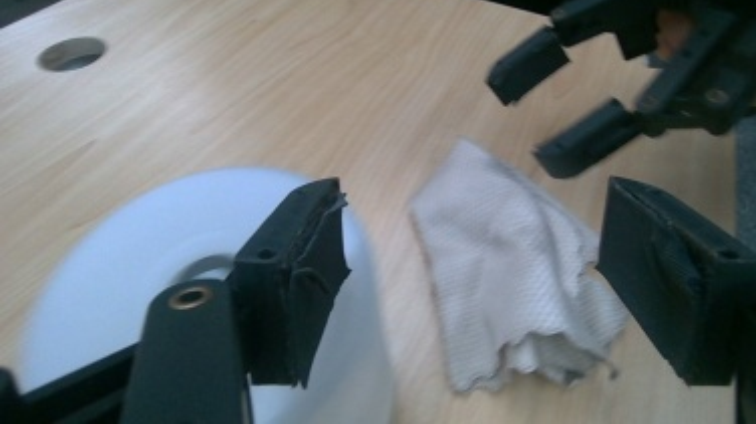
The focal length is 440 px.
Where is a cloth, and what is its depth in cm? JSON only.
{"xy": [533, 318], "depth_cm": 19.9}
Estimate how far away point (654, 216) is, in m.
0.08
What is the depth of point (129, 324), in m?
0.10
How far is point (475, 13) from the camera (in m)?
0.42
